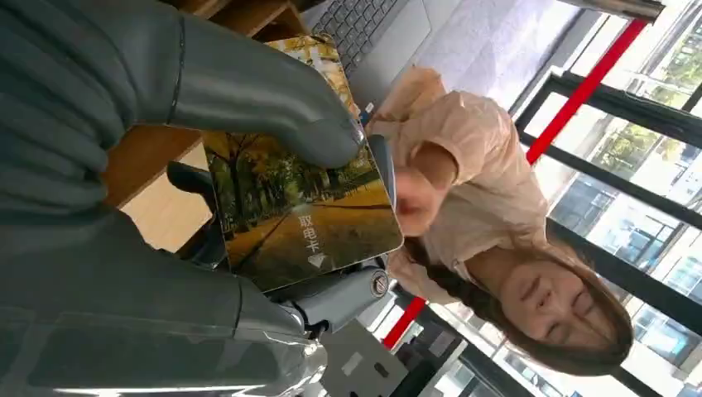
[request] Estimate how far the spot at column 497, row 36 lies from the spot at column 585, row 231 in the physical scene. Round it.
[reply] 1.9 m
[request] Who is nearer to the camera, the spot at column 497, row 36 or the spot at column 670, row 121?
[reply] the spot at column 497, row 36
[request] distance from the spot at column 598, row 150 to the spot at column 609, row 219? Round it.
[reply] 0.6 m
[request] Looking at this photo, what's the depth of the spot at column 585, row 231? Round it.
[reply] 3.2 m
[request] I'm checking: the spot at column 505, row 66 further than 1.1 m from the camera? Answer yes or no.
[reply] yes
